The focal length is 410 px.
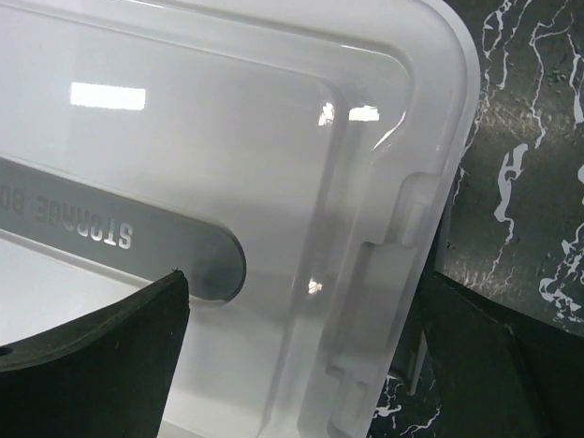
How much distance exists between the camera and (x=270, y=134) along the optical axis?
15.1 centimetres

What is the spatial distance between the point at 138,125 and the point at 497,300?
0.256 m

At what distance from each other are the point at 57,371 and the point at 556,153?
0.282 m

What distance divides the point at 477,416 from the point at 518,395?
0.023m

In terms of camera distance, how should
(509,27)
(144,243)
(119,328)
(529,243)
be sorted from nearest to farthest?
(119,328), (144,243), (509,27), (529,243)

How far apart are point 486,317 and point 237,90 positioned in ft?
0.371

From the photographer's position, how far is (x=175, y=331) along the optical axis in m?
0.133

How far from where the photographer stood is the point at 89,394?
81 millimetres

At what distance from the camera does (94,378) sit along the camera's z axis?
8.3cm

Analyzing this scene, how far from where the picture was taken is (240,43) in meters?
0.149

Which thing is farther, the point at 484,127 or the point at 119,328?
the point at 484,127

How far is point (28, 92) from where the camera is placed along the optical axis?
0.170 m

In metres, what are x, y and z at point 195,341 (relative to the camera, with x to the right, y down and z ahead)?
(-0.040, 0.051, 0.169)

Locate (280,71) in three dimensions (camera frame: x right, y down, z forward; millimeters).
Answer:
(-4, -53, 147)

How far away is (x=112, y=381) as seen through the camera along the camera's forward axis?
3.56 inches

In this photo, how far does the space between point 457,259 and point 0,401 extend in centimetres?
27.5

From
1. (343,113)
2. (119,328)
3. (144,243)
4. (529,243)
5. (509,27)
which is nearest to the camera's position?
(119,328)

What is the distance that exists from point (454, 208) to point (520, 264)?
59 millimetres

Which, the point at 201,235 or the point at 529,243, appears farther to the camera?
the point at 529,243

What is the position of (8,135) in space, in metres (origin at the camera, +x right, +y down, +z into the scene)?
(-0.118, -0.035, 0.174)

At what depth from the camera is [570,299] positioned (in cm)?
26.5

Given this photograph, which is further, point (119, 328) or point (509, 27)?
point (509, 27)

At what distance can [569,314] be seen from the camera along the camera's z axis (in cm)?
26.7
